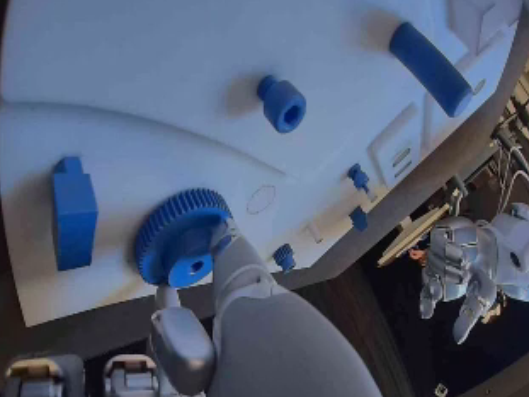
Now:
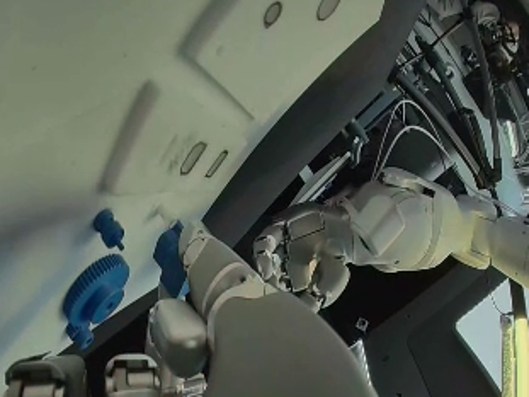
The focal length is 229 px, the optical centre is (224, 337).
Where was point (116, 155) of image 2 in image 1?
[383, 131]
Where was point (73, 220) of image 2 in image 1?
[349, 155]
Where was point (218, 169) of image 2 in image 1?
[398, 174]
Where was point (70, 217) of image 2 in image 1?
[350, 151]
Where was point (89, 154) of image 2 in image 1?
[379, 120]
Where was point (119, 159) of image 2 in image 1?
[384, 133]
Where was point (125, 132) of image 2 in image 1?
[392, 120]
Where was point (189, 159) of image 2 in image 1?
[397, 156]
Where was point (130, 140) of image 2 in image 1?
[393, 126]
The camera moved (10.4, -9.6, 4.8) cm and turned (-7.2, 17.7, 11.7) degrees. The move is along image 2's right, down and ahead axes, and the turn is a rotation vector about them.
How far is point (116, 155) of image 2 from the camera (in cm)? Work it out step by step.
Match in image 1: (383, 131)
Lens distortion: too large to triangulate
Depth by eye ≈ 8.8 cm
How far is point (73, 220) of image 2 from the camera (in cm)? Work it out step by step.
Match in image 1: (349, 155)
Lens distortion: too large to triangulate
Depth by eye ≈ 9.9 cm
